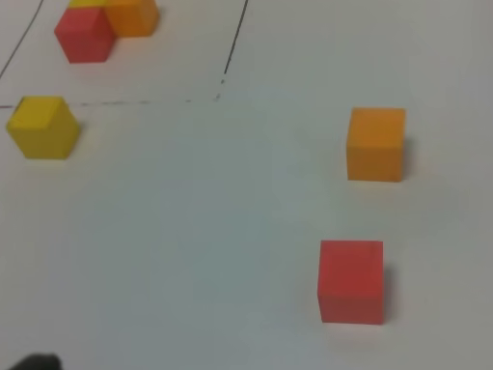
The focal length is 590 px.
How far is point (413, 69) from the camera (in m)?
0.53
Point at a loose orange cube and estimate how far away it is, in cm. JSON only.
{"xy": [376, 143], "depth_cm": 42.9}
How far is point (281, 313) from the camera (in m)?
0.40
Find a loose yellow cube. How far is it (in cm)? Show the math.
Position in the image: (42, 127)
Opposite edges: (7, 126), (79, 128)
Size in pixels = √((79 - 7)² + (128 - 126)²) = 72 px
Real size ≈ 6.1 cm
Distance = focal length × real size / size in pixels = 590 × 6.1 / 72 = 50.0 cm
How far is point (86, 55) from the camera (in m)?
0.60
